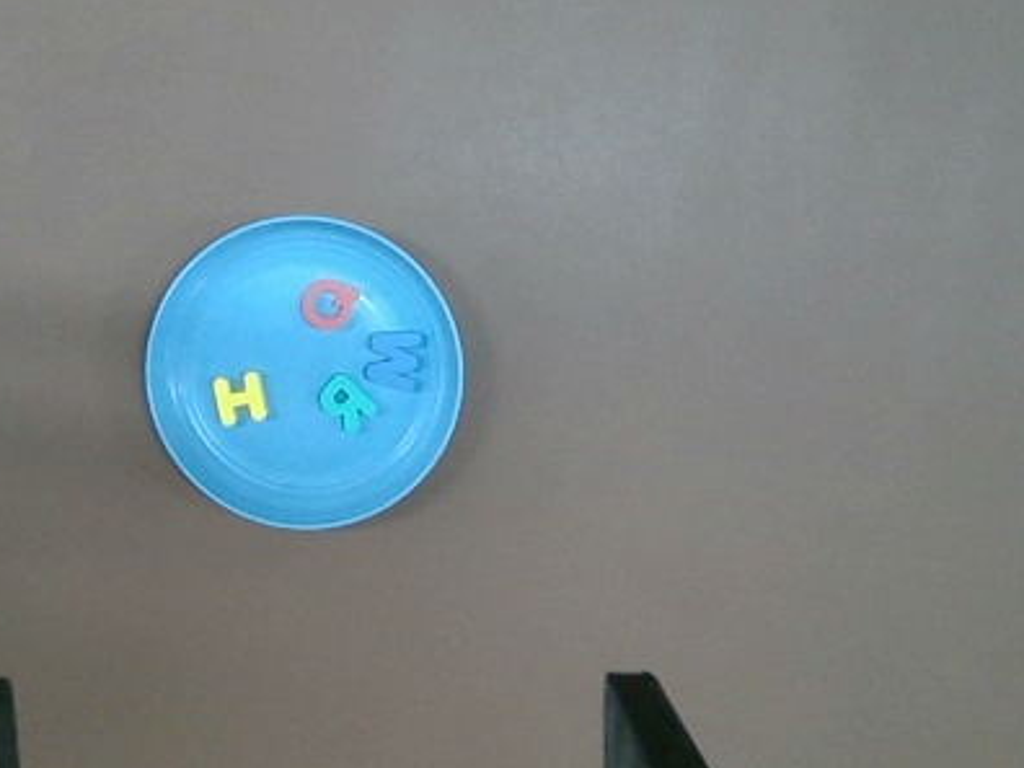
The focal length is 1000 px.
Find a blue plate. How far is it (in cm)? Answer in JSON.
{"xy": [306, 358], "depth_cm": 64.1}
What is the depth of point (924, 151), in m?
0.620
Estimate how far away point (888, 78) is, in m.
0.616
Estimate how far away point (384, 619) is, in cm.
66.5
